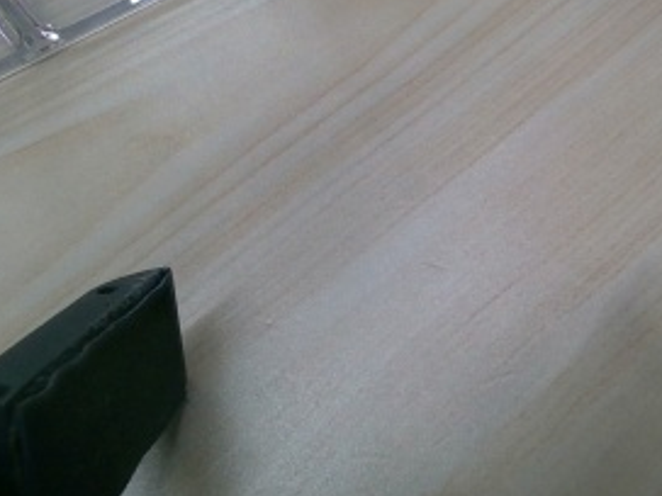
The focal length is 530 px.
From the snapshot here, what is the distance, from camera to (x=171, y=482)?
0.092m

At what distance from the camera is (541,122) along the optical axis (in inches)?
4.72

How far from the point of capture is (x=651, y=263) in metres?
0.101

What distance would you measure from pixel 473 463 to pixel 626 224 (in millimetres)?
59

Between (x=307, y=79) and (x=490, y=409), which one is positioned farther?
(x=307, y=79)

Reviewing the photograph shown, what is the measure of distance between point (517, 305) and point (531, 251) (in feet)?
0.041

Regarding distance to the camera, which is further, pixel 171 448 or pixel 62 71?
pixel 62 71

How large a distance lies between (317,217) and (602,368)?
2.51 inches

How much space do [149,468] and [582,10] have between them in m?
0.148

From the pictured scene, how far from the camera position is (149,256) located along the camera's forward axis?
4.45 inches

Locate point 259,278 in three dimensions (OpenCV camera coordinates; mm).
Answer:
(-14, 6, 108)

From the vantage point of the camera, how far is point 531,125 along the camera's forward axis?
0.394 ft

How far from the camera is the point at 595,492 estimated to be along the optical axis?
0.084 meters

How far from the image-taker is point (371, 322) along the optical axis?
10.2 cm

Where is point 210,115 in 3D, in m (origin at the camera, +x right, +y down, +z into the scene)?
(-0.028, -0.031, 0.129)

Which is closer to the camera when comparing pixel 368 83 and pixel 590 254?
pixel 590 254

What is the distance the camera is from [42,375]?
62mm

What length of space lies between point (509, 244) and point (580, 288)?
0.016 meters

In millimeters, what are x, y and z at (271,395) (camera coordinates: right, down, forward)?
(-11, 27, 97)

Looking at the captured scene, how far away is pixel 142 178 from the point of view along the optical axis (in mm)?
122
